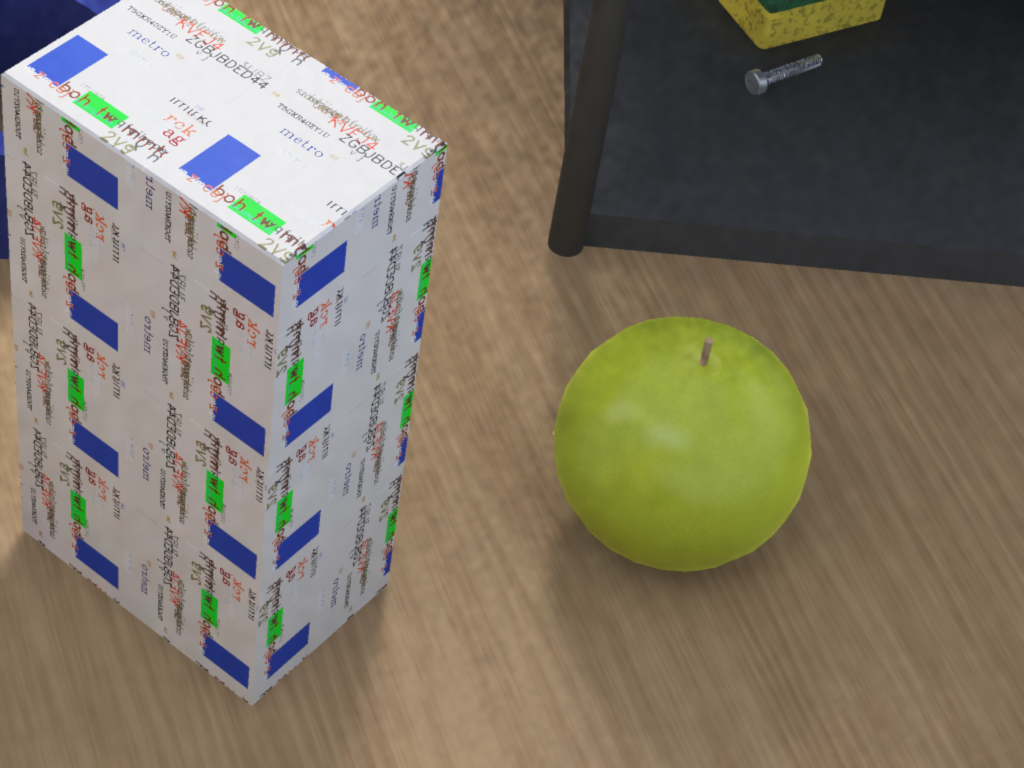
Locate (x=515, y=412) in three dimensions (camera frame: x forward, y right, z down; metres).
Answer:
(0.796, 0.001, 0.009)

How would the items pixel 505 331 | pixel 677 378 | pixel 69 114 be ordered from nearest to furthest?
pixel 69 114
pixel 677 378
pixel 505 331

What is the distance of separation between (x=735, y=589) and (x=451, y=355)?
0.13 metres

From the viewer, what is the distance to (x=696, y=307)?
2.756ft

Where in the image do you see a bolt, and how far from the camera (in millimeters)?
[766, 78], 894 millimeters

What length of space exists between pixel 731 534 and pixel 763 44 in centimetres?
26.1

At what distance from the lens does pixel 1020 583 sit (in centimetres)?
77.3

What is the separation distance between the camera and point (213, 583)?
0.68 m

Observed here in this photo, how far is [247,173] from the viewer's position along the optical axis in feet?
1.93

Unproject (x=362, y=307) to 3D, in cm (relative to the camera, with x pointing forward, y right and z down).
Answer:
(61.8, -3.9, -2.0)

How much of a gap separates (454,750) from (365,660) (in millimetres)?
41

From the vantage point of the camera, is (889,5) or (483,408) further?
(889,5)

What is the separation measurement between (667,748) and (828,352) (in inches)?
7.12

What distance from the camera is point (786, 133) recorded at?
2.900 feet

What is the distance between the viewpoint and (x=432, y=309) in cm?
82.4

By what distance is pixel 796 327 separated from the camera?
83.9cm

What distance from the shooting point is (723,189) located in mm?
859

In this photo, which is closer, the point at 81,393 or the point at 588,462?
the point at 81,393
